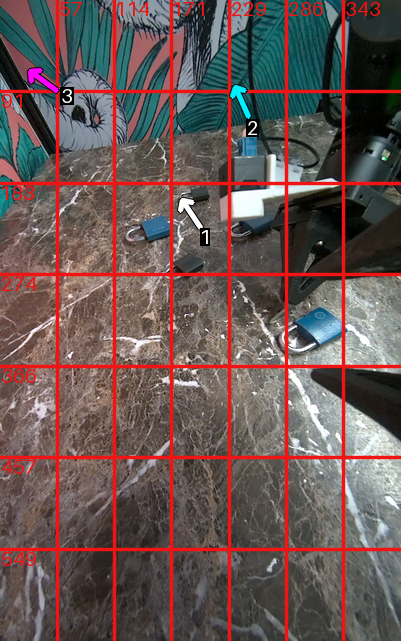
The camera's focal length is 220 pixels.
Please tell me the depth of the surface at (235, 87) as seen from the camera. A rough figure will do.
Around 578 millimeters
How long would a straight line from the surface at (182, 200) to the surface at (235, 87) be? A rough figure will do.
Around 420 millimeters
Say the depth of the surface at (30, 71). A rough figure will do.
Around 561 millimeters
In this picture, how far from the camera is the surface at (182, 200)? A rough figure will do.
Around 430 millimeters
